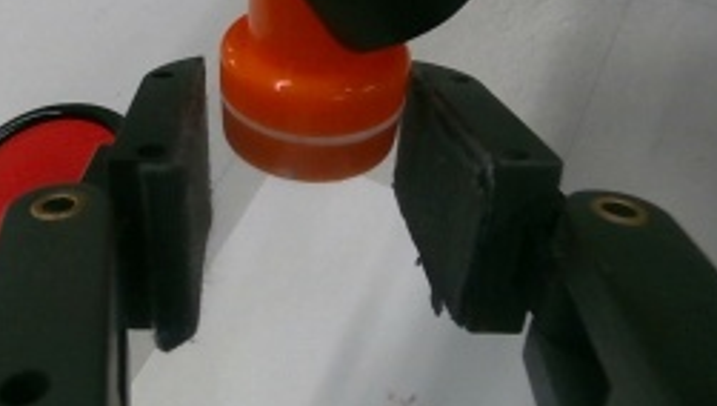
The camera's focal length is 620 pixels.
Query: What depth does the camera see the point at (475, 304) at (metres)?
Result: Maybe 0.088m.
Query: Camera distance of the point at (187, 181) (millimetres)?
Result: Looks like 80mm.
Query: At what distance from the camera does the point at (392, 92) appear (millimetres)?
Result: Depth: 94mm.
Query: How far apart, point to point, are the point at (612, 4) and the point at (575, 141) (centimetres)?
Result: Around 5.9cm.
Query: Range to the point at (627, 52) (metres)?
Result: I'd estimate 0.210m.
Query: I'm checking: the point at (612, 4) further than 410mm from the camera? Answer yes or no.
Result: no
